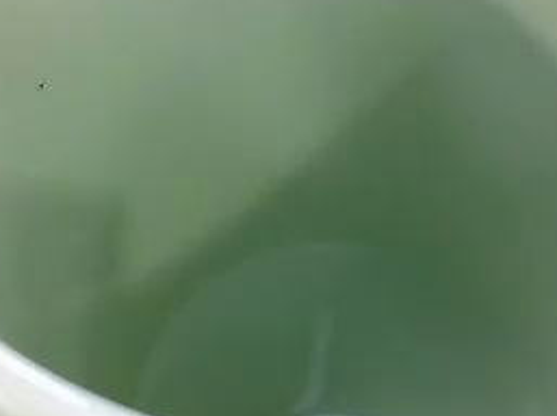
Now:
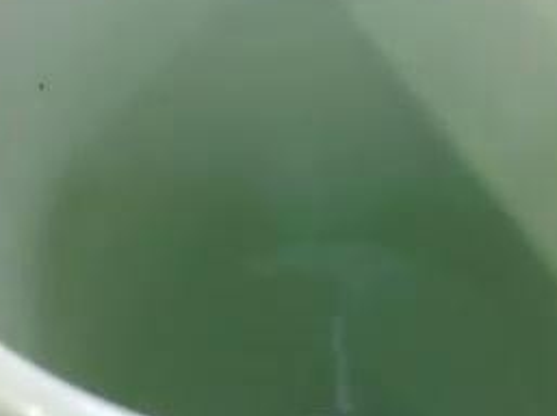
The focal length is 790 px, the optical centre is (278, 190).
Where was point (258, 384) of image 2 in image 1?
out of view
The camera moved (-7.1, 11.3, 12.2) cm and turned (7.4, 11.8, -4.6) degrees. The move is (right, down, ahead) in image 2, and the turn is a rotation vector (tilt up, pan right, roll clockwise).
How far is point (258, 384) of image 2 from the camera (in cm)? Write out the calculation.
Same point in image 1: out of view, so can't triangulate
Depth by eye ≈ 17.2 cm
